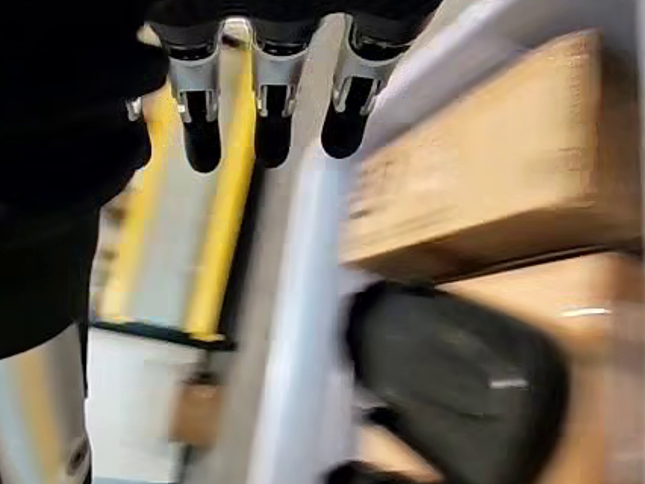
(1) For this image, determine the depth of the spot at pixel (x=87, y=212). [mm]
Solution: 62 millimeters.
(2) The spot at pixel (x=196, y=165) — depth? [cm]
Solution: 18.7 centimeters.
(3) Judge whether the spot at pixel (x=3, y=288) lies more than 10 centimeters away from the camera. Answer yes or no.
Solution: No.
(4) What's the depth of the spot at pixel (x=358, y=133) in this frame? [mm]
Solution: 167 millimeters.
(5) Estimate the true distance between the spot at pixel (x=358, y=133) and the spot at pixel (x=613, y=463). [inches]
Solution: 9.6 inches.
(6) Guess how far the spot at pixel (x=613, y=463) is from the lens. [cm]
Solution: 28.7 centimeters.
